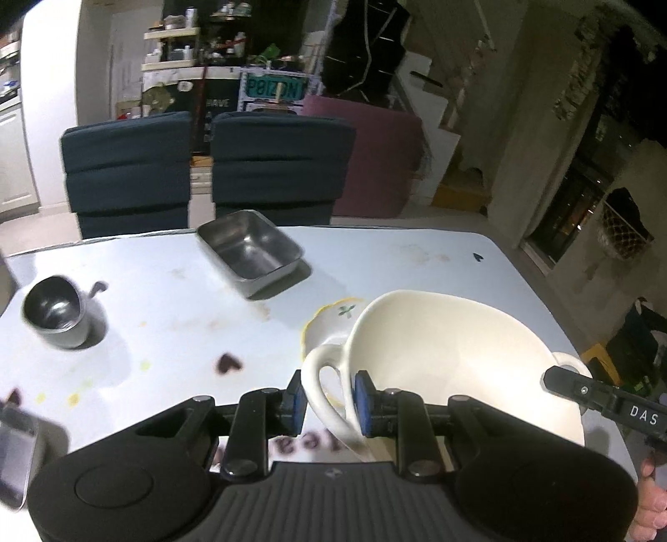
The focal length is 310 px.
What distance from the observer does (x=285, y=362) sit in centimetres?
34.2

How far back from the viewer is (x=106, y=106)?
1.325 metres

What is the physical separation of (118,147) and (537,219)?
8.378 feet

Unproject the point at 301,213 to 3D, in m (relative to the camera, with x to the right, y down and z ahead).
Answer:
(-0.102, -0.284, 0.888)

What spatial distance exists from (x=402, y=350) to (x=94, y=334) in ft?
1.146

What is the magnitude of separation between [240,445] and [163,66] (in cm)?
199.7

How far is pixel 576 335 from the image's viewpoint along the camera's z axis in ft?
5.542

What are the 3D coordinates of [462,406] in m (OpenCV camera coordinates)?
(0.040, 0.030, 0.090)

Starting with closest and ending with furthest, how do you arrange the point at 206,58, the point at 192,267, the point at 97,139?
the point at 192,267 < the point at 97,139 < the point at 206,58

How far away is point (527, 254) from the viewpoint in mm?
2197

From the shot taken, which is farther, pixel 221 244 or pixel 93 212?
pixel 93 212

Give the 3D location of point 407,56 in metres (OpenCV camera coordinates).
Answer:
(0.410, -1.460, 1.332)

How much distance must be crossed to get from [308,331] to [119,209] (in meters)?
0.737

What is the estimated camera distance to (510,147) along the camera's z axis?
1966 millimetres

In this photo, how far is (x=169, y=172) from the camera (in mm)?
661

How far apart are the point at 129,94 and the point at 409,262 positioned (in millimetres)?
2195

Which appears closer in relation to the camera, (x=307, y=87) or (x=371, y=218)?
(x=307, y=87)

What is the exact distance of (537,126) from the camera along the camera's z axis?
1655 mm

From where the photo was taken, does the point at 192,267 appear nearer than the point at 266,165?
Yes

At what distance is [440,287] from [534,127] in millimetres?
2214

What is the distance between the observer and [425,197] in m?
2.193

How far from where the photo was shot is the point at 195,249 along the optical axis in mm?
426

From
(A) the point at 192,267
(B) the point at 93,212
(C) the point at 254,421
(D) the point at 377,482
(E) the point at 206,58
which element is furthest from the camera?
(E) the point at 206,58
